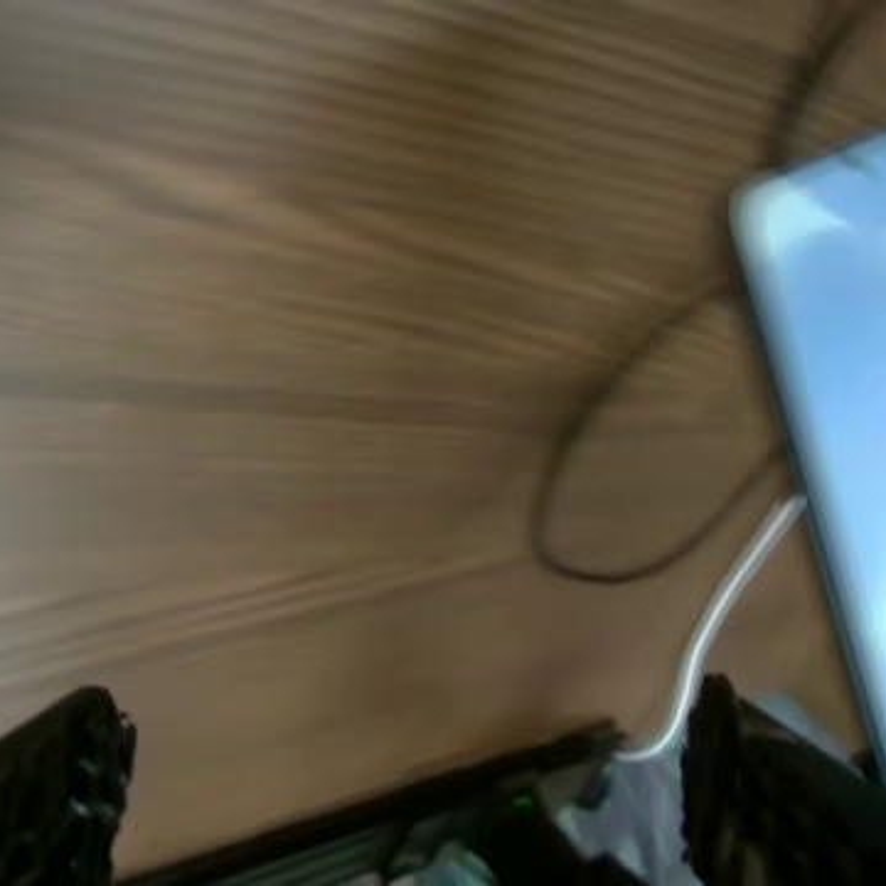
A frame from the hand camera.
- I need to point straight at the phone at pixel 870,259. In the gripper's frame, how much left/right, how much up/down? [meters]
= right: 0.106, then up: 0.029
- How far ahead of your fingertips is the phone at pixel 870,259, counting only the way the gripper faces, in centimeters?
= 11.5
